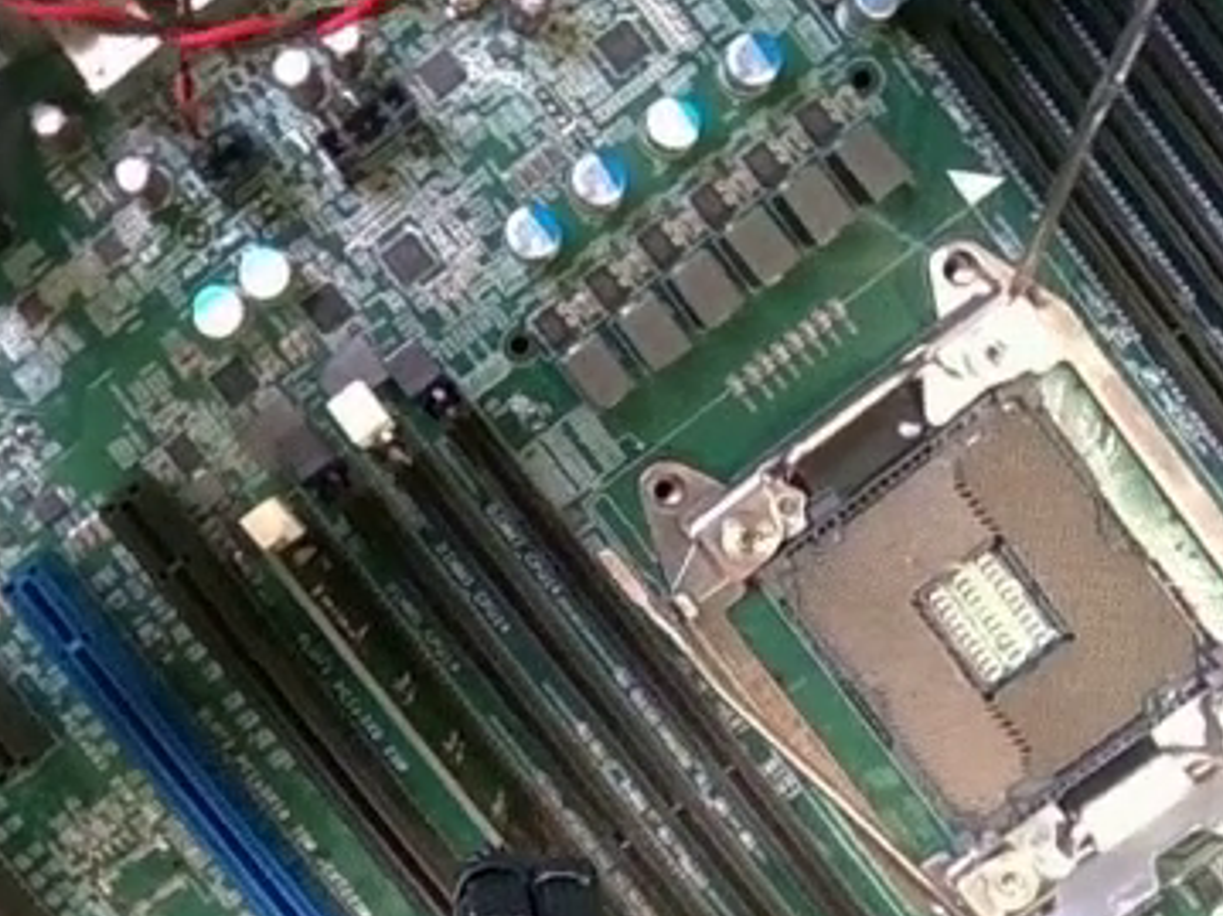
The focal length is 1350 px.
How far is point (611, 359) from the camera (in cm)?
20.3
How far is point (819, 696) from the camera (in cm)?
21.2
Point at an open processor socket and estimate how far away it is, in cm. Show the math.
Location: (999, 618)
Opposite edges: (866, 714), (1194, 470)
Size in pixels = √((1194 - 866)² + (714 - 470)²) = 409 px
Actual size ≈ 6.3 cm
Depth = focal length · actual size / size in pixels = 1350 · 6.3 / 409 = 20.8 cm
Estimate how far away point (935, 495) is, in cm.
20.8
